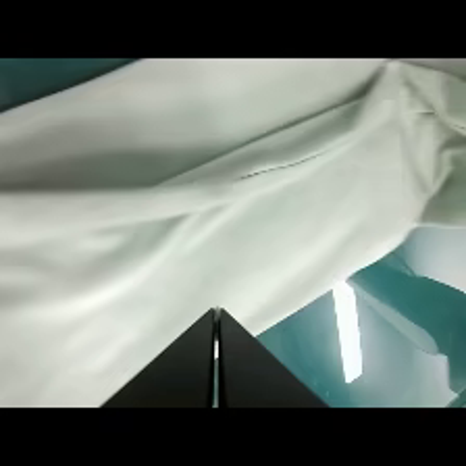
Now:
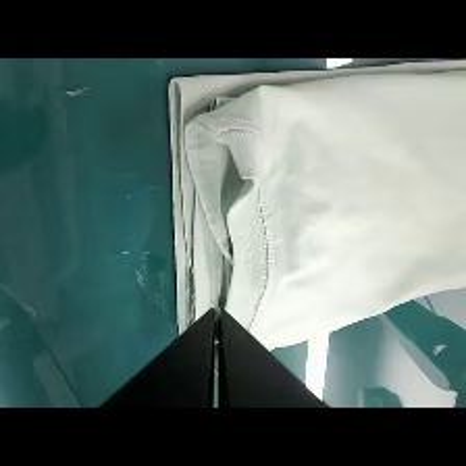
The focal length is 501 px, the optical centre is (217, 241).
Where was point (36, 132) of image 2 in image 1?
out of view
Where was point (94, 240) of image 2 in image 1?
out of view
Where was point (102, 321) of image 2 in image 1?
out of view
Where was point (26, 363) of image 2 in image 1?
out of view
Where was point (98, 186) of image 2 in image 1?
out of view
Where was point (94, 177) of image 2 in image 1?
out of view
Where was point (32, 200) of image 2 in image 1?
out of view
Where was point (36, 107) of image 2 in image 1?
out of view
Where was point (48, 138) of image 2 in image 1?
out of view
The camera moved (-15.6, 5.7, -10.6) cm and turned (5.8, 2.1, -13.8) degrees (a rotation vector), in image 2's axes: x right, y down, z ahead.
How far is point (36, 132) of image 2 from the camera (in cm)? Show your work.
Match in image 1: out of view, so can't triangulate
Depth by eye ≈ 26.0 cm
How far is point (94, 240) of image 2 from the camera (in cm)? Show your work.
Match in image 1: out of view, so can't triangulate
Depth by eye ≈ 29.9 cm
